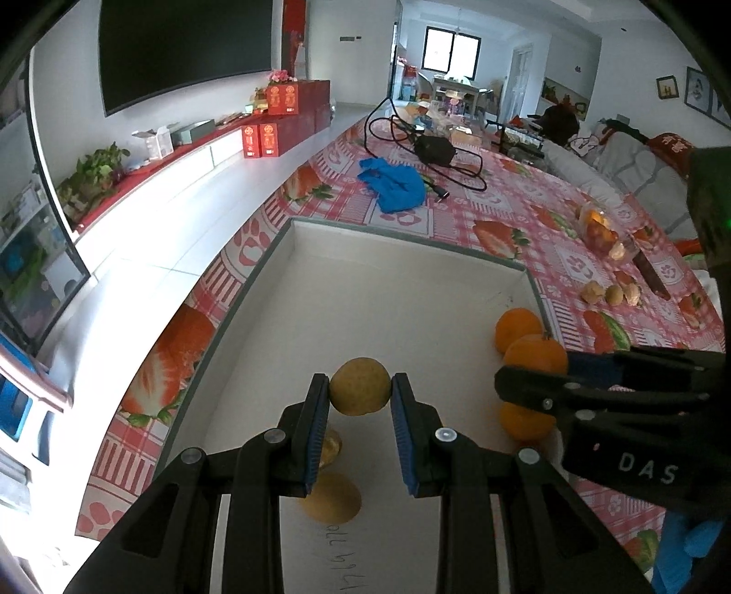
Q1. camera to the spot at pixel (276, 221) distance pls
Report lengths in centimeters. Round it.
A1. Depth: 25 cm.

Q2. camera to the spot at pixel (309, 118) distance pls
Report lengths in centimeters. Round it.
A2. Depth: 208 cm.

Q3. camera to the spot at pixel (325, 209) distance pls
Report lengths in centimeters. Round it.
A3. Depth: 30 cm.

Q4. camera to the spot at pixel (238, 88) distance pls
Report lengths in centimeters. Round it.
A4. Depth: 168 cm.

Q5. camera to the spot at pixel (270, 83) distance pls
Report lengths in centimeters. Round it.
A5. Depth: 197 cm.

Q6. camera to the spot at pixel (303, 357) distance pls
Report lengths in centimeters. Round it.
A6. Depth: 17 cm.

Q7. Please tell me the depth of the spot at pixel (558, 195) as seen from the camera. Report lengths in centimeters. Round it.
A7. The spot at pixel (558, 195) sits about 45 cm away.

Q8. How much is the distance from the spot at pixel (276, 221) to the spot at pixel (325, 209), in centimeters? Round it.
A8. Roughly 7 cm.

